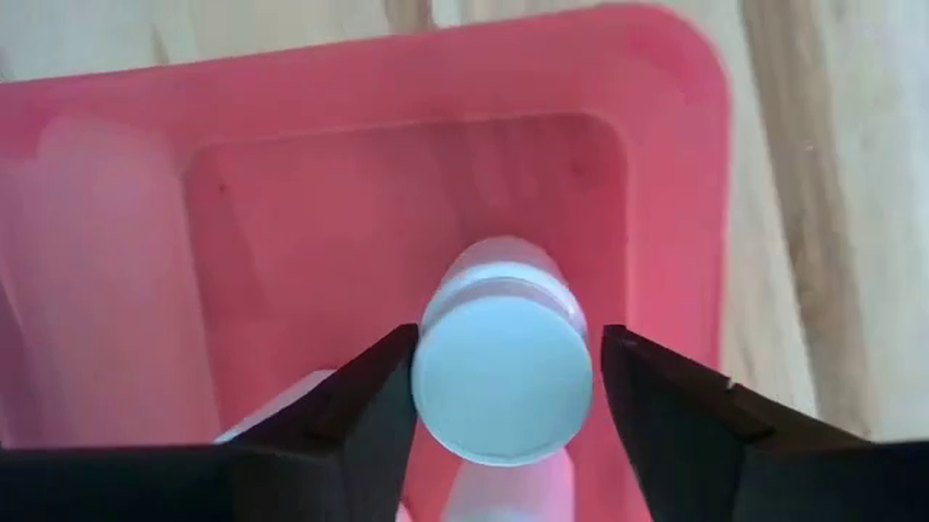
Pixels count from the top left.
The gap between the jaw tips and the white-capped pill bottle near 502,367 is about 1.5cm.
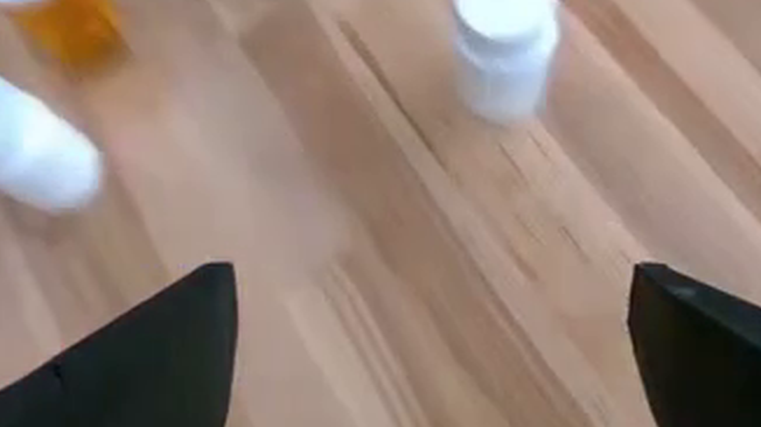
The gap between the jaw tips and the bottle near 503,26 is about 17.5cm.
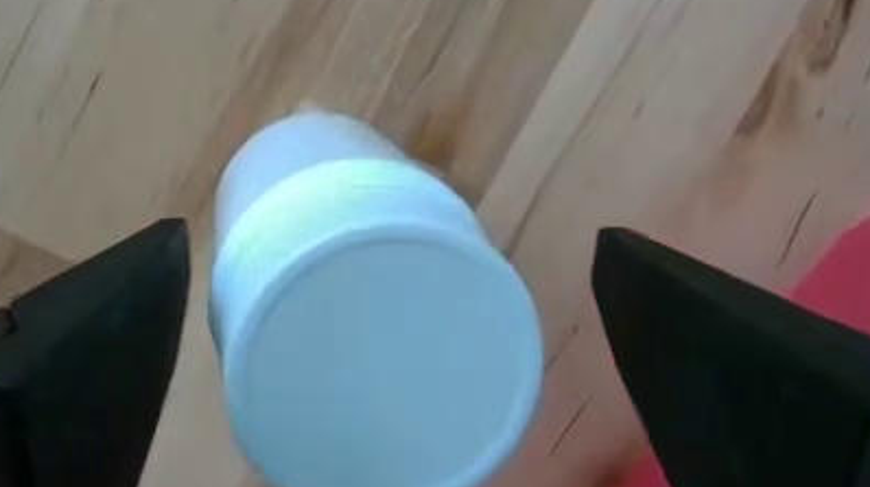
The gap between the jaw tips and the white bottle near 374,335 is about 3.5cm.
